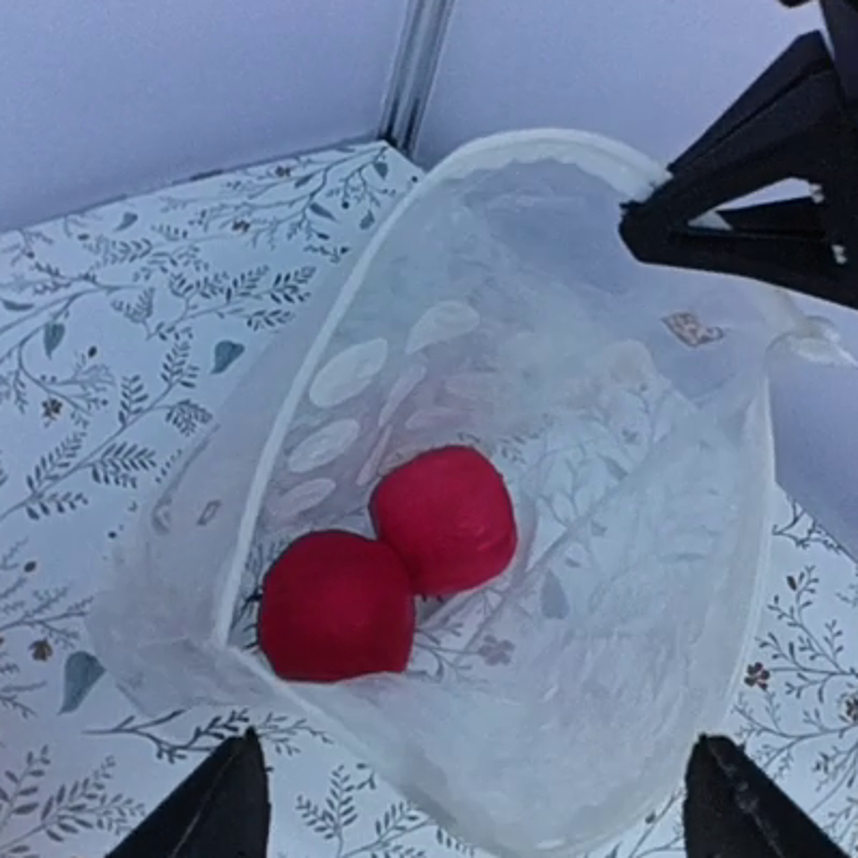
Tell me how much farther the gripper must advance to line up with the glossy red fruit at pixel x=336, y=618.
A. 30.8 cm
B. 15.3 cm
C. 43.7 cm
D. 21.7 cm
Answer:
B. 15.3 cm
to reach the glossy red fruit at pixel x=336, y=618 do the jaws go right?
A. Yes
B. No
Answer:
B. No
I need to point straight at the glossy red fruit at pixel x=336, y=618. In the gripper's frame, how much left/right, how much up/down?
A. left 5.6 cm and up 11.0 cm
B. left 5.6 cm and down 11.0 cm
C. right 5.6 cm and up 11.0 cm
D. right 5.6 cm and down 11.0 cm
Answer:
B. left 5.6 cm and down 11.0 cm
